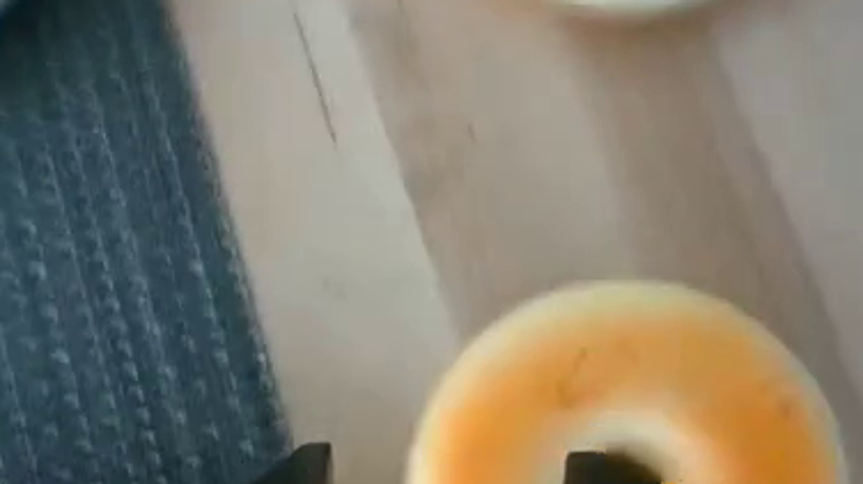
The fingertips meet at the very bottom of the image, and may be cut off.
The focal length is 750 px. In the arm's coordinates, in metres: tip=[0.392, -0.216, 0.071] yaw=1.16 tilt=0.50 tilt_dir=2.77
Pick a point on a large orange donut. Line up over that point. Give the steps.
Large orange donut: pixel (733, 423)
Going straight down, the gripper lands at: (448, 476)
Gap right in the picture ≈ 0.055 m
Gap up in the picture ≈ 0.010 m
Picture right, in the arm's axes = (cos(yaw), sin(yaw)) = (cos(1.16), sin(1.16)) = (0.399, 0.917)
Picture up, in the arm's axes = (-sin(yaw), cos(yaw)) = (-0.917, 0.399)
Move = gap right * picture right + gap up * picture up = 0.055 * (0.399, 0.917) + 0.010 * (-0.917, 0.399) = (0.013, 0.054) m
Target = tip + move = (0.392, -0.216) + (0.013, 0.054) = (0.405, -0.162) m
Distance to move = sqrt(0.013^2 + 0.054^2) = 0.056 m
Lined up already (within 0.02 m)? 0.056 >= 0.02, so no
